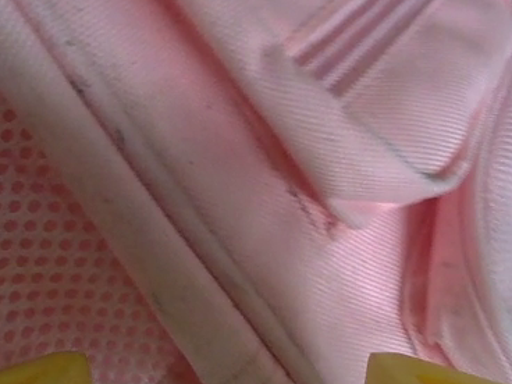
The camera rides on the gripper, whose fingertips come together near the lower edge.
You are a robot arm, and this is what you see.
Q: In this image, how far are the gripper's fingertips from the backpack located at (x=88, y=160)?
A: 44 mm.
